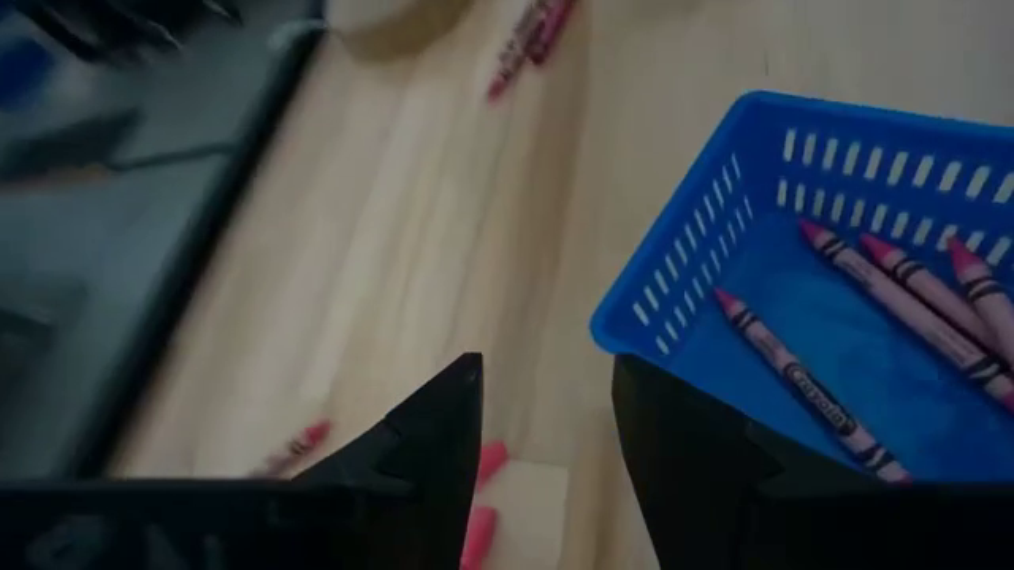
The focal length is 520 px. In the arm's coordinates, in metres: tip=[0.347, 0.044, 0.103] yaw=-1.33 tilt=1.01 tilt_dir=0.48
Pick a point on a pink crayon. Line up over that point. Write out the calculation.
Pink crayon: at (821, 404)
Where the gripper would land: (642, 494)
Error right in the image ≈ 0.066 m
Error up in the image ≈ 0.020 m
Image right, in the arm's axes = (cos(yaw), sin(yaw)) = (cos(-1.33), sin(-1.33)) = (0.238, -0.971)
Image up, in the arm's axes = (-sin(yaw), cos(yaw)) = (0.971, 0.238)
Move = error right × image right + error up × image up = 0.066 × (0.238, -0.971) + 0.020 × (0.971, 0.238) = (0.035, -0.059) m
Goal = tip + move = (0.347, 0.044) + (0.035, -0.059) = (0.382, -0.015) m
Length of the move = √(0.035² + (-0.059)²) = 0.069 m
Lined up before the move (within 0.02 m)? 0.069 ≥ 0.02, so no
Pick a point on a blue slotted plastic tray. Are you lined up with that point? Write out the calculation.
Blue slotted plastic tray: at (895, 174)
Where the gripper would land: (642, 494)
Error right in the image ≈ 0.106 m
Error up in the image ≈ 0.082 m
Image right, in the arm's axes = (cos(yaw), sin(yaw)) = (cos(-1.33), sin(-1.33)) = (0.238, -0.971)
Image up, in the arm's axes = (-sin(yaw), cos(yaw)) = (0.971, 0.238)
Move = error right × image right + error up × image up = 0.106 × (0.238, -0.971) + 0.082 × (0.971, 0.238) = (0.105, -0.083) m
Goal = tip + move = (0.347, 0.044) + (0.105, -0.083) = (0.452, -0.039) m
Length of the move = √(0.105² + (-0.083)²) = 0.134 m
Lined up (within 0.02 m)? 0.134 ≥ 0.02, so no
